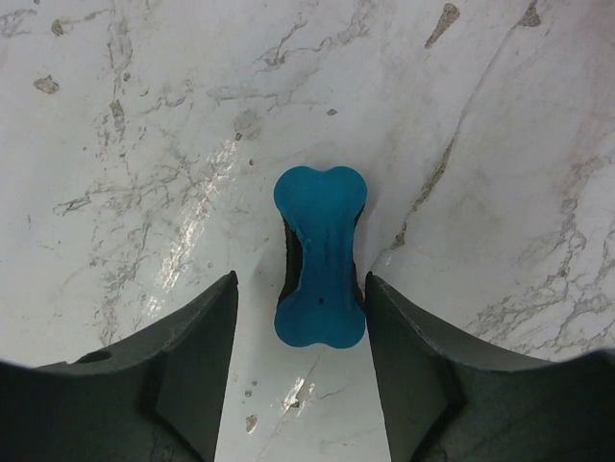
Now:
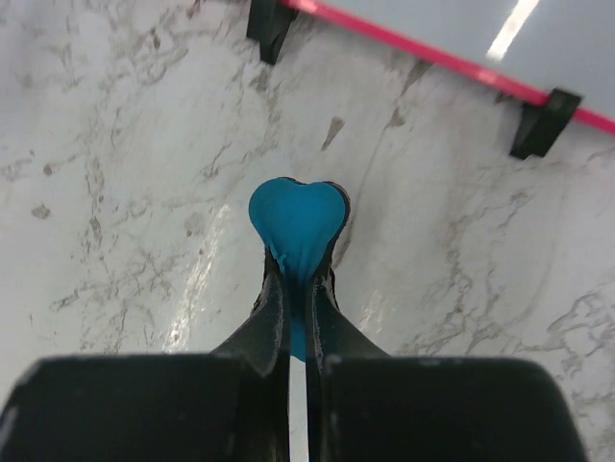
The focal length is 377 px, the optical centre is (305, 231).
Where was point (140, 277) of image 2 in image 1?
[171, 185]
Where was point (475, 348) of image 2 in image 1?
[573, 322]
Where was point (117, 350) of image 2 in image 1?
[135, 272]
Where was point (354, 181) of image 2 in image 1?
[460, 94]
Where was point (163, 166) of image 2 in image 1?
[213, 42]
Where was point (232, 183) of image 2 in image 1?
[301, 76]
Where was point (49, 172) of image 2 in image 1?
[59, 31]
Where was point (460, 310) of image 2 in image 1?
[565, 274]
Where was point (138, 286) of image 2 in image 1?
[167, 196]
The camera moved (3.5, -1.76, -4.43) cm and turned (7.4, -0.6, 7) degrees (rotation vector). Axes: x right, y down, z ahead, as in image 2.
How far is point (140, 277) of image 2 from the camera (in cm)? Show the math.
Match in image 1: (171, 185)
Lens distortion: small
Corrected for the turn = (171, 185) rotated by (-7.4, 0.6, -7) degrees = (174, 250)
Parallax in x = 174 - 140 = 34 px
Pixels from centre = 174 - 305 = -131 px
Depth = (focal length · move right - pixels from centre · move ahead) / parallax = (377 · 3.5 - (-131) · (-4.43)) / 34 = (1319.5 - 580.33) / 34 = 739.17 / 34 = 21.7 cm
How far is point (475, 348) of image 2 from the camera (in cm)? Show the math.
Match in image 1: (573, 322)
Lens distortion: small
Corrected for the turn = (573, 322) rotated by (-7.4, 0.6, -7) degrees = (601, 341)
Parallax in x = 601 - 475 = 126 px
Pixels from centre = 601 - 305 = 296 px
Depth = (focal length · move right - pixels from centre · move ahead) / parallax = (377 · 3.5 - 296 · (-4.43)) / 126 = (1319.5 - (-1311.28)) / 126 = 2630.78 / 126 = 20.9 cm
